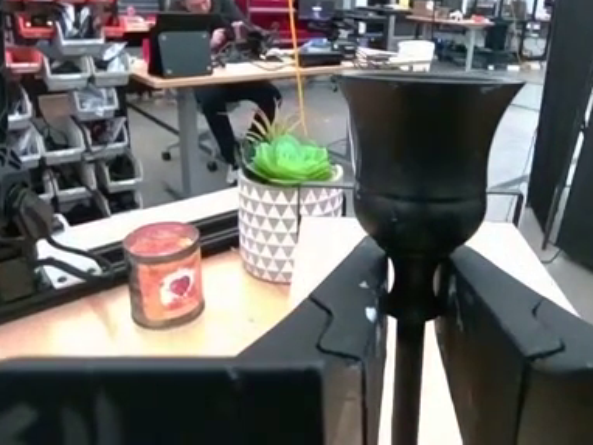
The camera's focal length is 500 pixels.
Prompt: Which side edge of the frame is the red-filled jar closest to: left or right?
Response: Left

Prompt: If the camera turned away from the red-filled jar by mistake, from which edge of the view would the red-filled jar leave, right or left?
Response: Left

